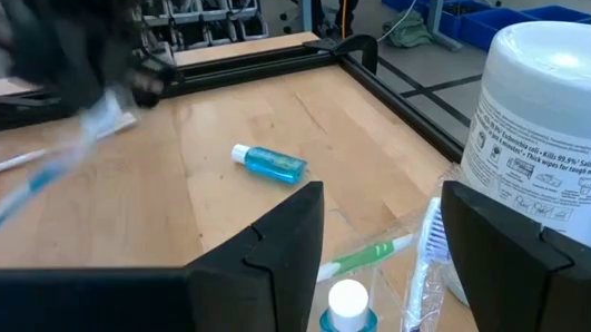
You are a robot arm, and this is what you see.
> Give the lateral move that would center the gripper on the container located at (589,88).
0.106 metres right.
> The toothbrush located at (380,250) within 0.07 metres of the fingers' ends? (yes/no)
No.
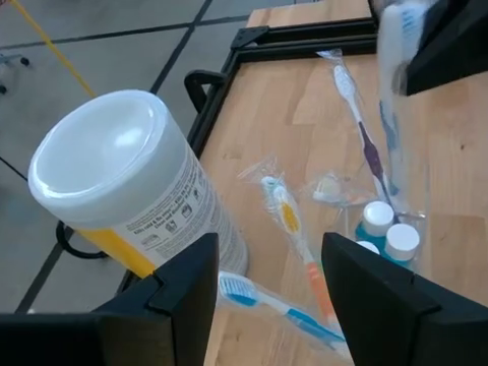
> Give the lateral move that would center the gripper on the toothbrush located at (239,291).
0.010 metres left.
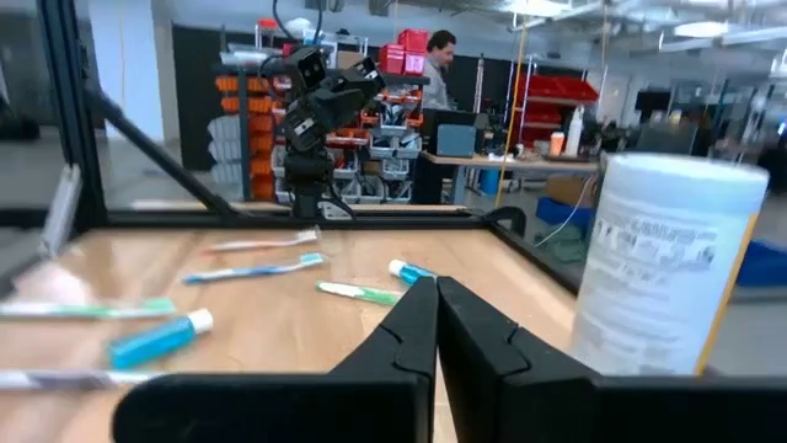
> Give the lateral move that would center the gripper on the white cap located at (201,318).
0.210 metres left.
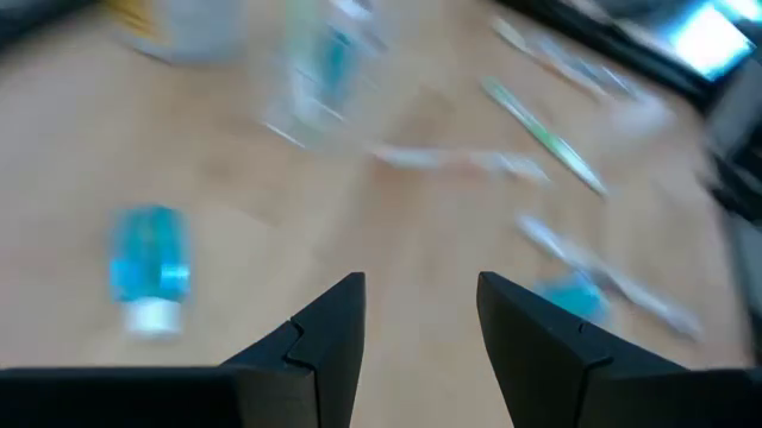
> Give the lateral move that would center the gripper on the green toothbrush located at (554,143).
0.190 metres right.
